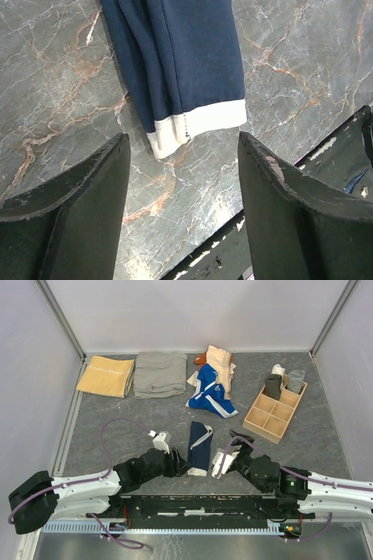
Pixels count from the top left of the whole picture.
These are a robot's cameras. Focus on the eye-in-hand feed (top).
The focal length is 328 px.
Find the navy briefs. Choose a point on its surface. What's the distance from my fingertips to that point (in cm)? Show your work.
Where the fingertips would meet: pixel (182, 140), depth ≈ 14.9 cm
Navy briefs: pixel (186, 31), depth ≈ 18.0 cm
Ahead = object depth - fingertip depth = 18.0 - 14.9 = 3.1 cm
Right of the fingertips ≈ 0.2 cm
Down from the fingertips ≈ -5.6 cm
Straight-line distance = √(ahead² + right² + down²) = √(3.1² + 0.2² + (-5.6)²) = 6.4 cm
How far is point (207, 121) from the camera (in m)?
0.194
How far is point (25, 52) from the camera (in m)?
0.151
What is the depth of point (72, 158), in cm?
16.6
